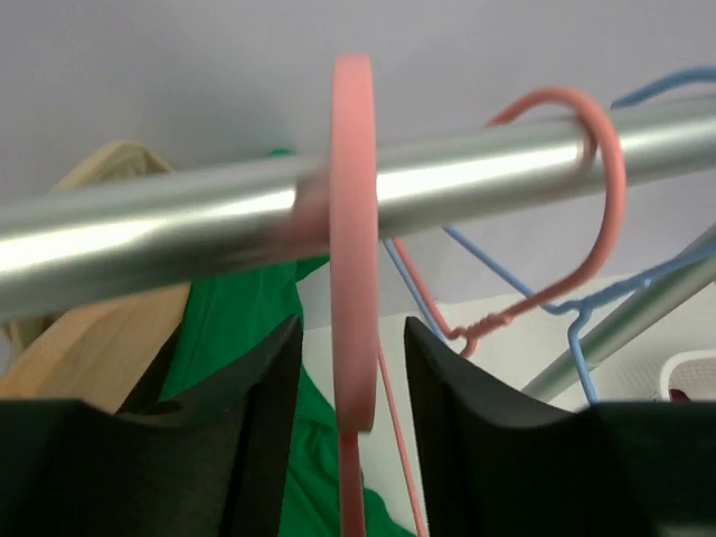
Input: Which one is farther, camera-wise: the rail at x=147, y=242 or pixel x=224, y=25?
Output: pixel x=224, y=25
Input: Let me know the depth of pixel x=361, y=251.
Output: ~0.067 meters
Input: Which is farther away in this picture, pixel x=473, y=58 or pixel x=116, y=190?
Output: pixel x=473, y=58
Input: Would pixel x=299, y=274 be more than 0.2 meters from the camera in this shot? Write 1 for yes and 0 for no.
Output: 1
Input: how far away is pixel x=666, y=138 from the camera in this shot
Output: ~0.101 meters
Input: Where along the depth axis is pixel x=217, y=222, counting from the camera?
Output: ~0.072 meters
